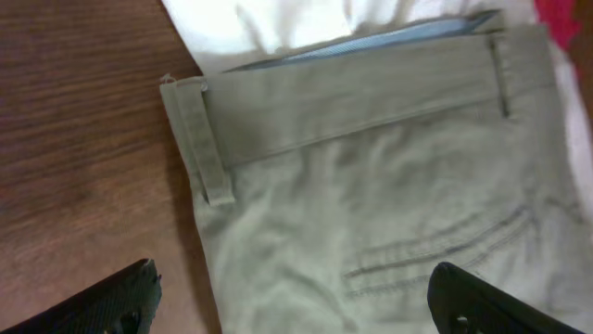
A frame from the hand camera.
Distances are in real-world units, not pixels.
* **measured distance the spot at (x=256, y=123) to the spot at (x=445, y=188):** 108 mm
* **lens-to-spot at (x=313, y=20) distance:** 138 mm
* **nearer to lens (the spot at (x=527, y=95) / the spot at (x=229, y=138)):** the spot at (x=229, y=138)
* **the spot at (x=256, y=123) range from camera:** 133 mm
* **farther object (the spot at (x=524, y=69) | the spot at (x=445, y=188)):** the spot at (x=524, y=69)
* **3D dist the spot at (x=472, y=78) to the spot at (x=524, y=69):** 52 mm
